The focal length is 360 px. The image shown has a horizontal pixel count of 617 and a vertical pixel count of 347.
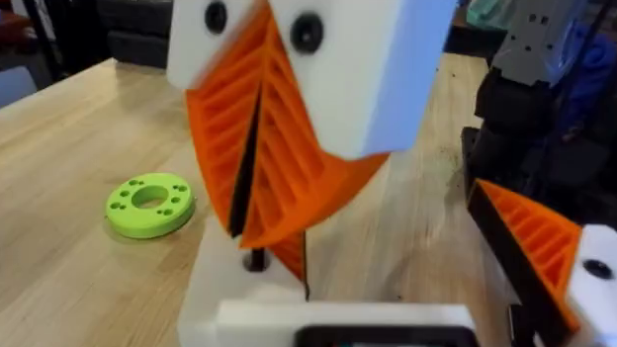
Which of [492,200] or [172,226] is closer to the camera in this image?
[492,200]

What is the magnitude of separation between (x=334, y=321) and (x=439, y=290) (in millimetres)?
292

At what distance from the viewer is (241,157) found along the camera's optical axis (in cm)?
14.5

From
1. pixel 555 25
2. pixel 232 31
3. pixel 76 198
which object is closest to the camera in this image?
pixel 232 31

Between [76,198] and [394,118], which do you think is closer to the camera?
[394,118]

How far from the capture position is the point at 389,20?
9.1cm

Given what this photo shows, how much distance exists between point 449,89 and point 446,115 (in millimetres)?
115

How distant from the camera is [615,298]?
12.6 centimetres

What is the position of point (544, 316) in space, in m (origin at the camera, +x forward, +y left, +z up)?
(0.170, -0.111, -0.067)

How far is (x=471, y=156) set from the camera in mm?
489

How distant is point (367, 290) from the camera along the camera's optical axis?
1.097 ft

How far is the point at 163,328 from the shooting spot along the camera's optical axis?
0.291m

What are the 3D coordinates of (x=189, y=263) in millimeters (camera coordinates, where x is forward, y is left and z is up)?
(344, 115, -87)

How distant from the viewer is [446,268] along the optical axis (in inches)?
14.20

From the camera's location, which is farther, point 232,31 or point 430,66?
point 232,31

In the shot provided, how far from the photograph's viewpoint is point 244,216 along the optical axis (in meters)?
0.154

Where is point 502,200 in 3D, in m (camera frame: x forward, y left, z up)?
(0.164, -0.088, -0.012)

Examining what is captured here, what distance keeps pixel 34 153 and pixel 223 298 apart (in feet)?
1.608

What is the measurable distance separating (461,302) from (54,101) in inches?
25.86

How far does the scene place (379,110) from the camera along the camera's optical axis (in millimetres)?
99

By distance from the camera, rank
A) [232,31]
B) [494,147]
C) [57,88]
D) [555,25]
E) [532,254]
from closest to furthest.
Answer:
1. [232,31]
2. [532,254]
3. [555,25]
4. [494,147]
5. [57,88]

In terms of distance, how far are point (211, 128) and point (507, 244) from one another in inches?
5.18

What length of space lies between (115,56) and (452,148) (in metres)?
0.661
